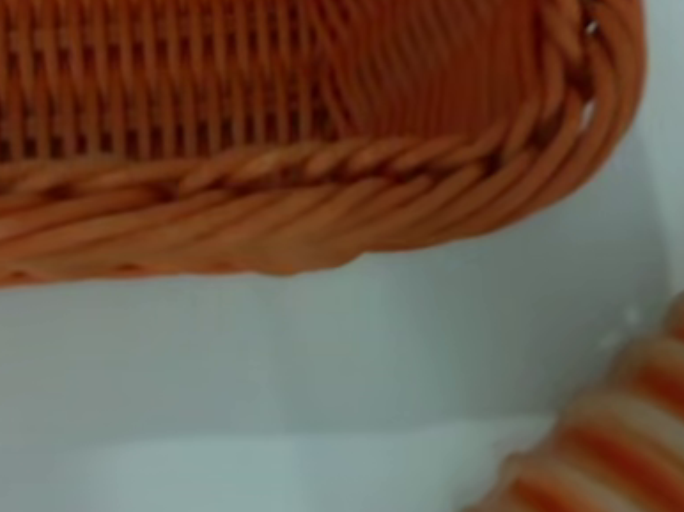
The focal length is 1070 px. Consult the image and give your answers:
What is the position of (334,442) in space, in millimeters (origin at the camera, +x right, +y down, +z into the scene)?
(-2, 39, 224)

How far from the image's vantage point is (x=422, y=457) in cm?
22.4

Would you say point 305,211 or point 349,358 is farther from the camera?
point 349,358

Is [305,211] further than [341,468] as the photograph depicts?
No

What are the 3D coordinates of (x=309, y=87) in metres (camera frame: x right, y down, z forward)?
(-0.008, -0.038, 0.245)

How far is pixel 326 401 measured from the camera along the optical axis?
227mm

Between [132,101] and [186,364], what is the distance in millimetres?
62

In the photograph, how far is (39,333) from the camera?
0.745 feet

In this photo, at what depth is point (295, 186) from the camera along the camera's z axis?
145mm

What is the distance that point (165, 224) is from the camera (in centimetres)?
14.1

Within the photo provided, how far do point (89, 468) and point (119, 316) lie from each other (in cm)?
3.3

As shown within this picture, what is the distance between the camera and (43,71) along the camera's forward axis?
0.241 meters

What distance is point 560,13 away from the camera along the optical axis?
162mm

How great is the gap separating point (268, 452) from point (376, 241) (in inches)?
3.40

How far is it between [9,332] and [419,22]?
4.21 inches

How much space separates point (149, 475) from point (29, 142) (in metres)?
0.078

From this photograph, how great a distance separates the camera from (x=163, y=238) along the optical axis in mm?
141

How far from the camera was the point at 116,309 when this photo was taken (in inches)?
9.09

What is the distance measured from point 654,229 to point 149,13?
12.7cm

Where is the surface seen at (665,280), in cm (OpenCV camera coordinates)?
(7.3, 0.6, 24.7)

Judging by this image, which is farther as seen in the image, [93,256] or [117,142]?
[117,142]
